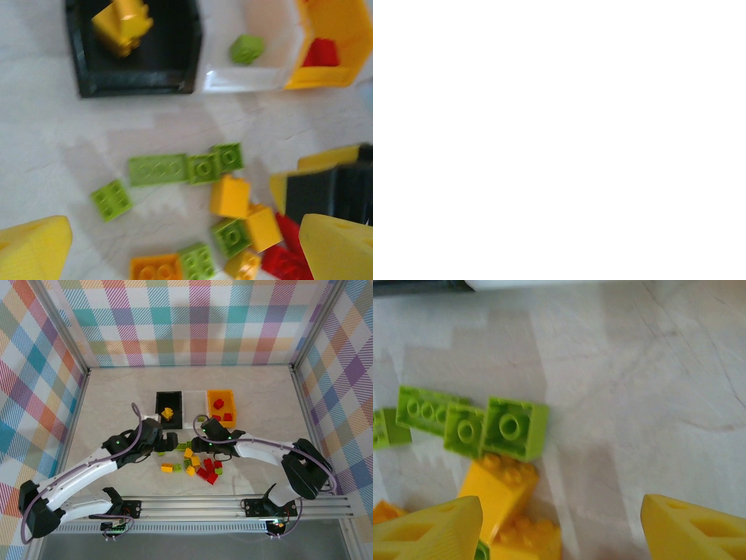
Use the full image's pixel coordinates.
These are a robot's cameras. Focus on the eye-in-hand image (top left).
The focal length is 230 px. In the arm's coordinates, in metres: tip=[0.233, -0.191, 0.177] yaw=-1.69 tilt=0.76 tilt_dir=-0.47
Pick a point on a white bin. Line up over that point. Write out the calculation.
White bin: pixel (244, 81)
Where the gripper would land: (137, 210)
Error right in the picture ~ 0.114 m
Error up in the picture ~ 0.144 m
Picture right, in the arm's axes = (cos(yaw), sin(yaw)) = (cos(-1.69), sin(-1.69)) = (-0.119, -0.993)
Picture up, in the arm's axes = (-sin(yaw), cos(yaw)) = (0.993, -0.119)
Move = error right * picture right + error up * picture up = 0.114 * (-0.119, -0.993) + 0.144 * (0.993, -0.119) = (0.129, -0.130) m
New position = tip + move = (0.233, -0.191) + (0.129, -0.130) = (0.362, -0.321) m
Length of the move = sqrt(0.129**2 + (-0.130)**2) = 0.183 m
Lined up before the move (within 0.02 m)? 0.183 >= 0.02, so no
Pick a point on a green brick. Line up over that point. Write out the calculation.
Green brick: pixel (246, 48)
Where the gripper would land: (137, 210)
Error right in the picture ~ 0.121 m
Error up in the picture ~ 0.192 m
Picture right, in the arm's axes = (cos(yaw), sin(yaw)) = (cos(-1.69), sin(-1.69)) = (-0.119, -0.993)
Picture up, in the arm's axes = (-sin(yaw), cos(yaw)) = (0.993, -0.119)
Move = error right * picture right + error up * picture up = 0.121 * (-0.119, -0.993) + 0.192 * (0.993, -0.119) = (0.176, -0.143) m
New position = tip + move = (0.233, -0.191) + (0.176, -0.143) = (0.409, -0.334) m
Length of the move = sqrt(0.176**2 + (-0.143)**2) = 0.227 m
Lined up before the move (within 0.02 m)? 0.227 >= 0.02, so no
